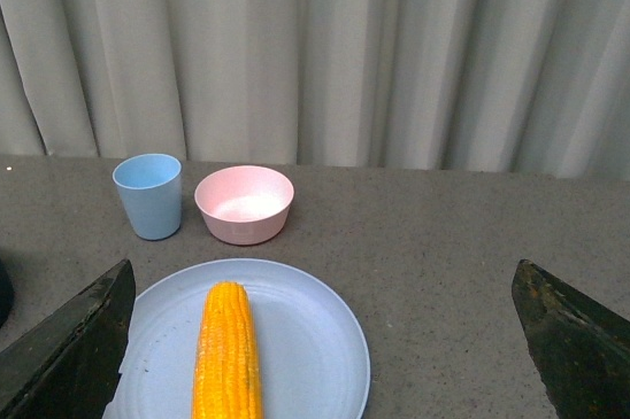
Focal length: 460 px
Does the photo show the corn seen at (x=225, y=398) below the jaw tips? Yes.
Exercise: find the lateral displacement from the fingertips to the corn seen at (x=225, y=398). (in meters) Left by 0.044 m.
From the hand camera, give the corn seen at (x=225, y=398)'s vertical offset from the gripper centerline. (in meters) Down by 0.230 m.
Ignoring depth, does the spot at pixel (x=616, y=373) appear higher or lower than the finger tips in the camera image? Lower.
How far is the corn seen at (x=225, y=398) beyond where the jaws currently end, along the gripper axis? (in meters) About 0.119 m.
